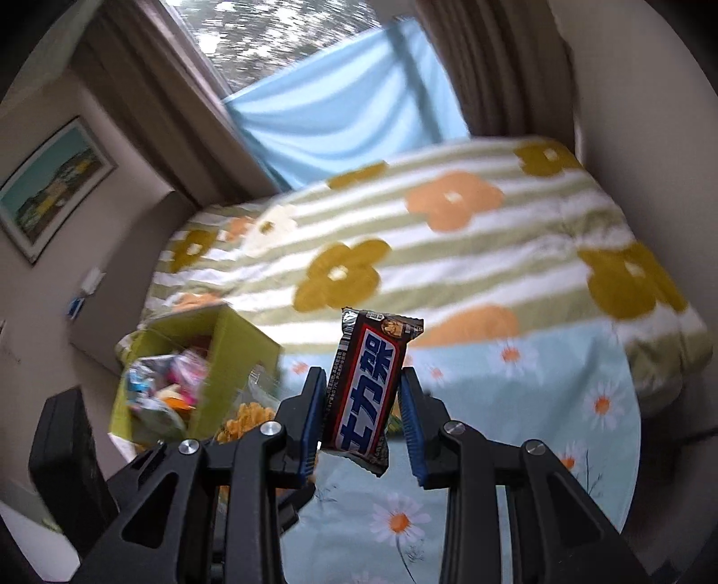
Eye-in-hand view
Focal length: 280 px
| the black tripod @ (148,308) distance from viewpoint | black tripod not found |
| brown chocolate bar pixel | (366,391) |
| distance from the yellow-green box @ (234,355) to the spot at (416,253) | 514 mm |
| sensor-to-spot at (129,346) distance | 886 mm |
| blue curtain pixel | (350,112) |
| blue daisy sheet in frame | yes |
